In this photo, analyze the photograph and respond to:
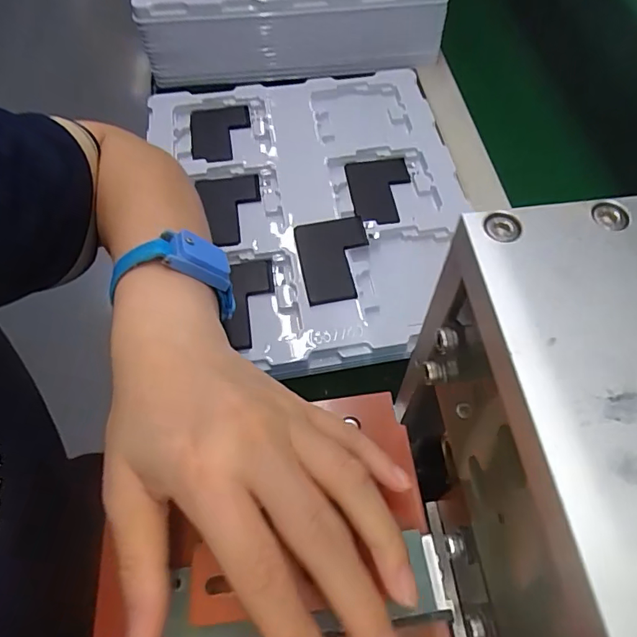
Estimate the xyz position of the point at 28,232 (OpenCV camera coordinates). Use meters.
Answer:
(-0.156, -0.047, 0.269)

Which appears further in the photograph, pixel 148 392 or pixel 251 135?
pixel 251 135

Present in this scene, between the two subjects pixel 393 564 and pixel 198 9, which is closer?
pixel 393 564

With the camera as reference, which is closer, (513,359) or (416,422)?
(513,359)

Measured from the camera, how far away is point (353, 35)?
0.510 m

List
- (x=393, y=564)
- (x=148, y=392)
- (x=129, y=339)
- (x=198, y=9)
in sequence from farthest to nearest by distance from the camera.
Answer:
(x=198, y=9) → (x=129, y=339) → (x=148, y=392) → (x=393, y=564)

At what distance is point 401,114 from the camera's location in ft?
1.587

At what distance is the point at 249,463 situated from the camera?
175 mm

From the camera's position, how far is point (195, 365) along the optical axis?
0.208m

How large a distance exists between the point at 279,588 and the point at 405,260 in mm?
295

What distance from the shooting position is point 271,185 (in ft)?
1.497

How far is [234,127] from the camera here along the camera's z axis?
1.612 feet

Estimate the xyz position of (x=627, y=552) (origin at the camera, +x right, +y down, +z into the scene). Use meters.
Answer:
(0.056, 0.042, 0.087)

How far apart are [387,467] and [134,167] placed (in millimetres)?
270

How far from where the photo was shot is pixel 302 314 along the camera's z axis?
373 mm

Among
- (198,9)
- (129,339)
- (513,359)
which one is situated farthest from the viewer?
(198,9)

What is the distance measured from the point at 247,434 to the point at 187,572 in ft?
0.220

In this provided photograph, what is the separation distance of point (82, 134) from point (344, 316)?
214 mm

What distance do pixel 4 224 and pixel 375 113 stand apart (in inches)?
14.41

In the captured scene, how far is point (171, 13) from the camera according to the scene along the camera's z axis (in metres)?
0.494

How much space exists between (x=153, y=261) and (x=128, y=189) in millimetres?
107

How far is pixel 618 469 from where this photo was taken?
0.093m

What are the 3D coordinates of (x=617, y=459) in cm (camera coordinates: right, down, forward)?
(5.9, 2.8, 9.4)
